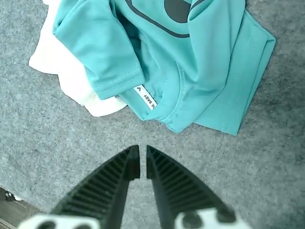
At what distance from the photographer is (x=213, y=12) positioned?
19.9 centimetres

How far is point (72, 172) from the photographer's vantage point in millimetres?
289

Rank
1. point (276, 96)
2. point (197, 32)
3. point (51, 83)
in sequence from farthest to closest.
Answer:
point (51, 83) > point (276, 96) > point (197, 32)

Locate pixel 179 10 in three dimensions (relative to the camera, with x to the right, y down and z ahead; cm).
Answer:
(2.7, -10.2, 21.2)

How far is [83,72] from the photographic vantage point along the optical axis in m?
0.239

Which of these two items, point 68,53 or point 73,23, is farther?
point 68,53

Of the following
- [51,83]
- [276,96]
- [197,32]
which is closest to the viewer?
[197,32]

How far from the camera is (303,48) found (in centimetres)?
21.9

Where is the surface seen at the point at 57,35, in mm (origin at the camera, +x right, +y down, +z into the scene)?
(-93, -78, 213)

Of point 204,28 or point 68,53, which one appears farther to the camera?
point 68,53

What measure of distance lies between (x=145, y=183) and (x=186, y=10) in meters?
0.199

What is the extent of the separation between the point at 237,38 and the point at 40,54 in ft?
0.763

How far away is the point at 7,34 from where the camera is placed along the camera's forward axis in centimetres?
30.0

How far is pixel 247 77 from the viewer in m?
0.230

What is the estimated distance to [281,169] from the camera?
0.758 ft

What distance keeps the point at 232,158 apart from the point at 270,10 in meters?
0.160

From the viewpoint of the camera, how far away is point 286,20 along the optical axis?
0.721ft

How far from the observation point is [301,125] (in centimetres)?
22.6

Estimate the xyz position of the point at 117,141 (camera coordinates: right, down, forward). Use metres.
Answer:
(-0.044, 0.034, 0.273)

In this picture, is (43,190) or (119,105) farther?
(43,190)

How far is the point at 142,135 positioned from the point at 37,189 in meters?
0.169

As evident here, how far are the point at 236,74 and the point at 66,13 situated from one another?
0.183m

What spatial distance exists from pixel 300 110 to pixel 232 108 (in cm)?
6.8
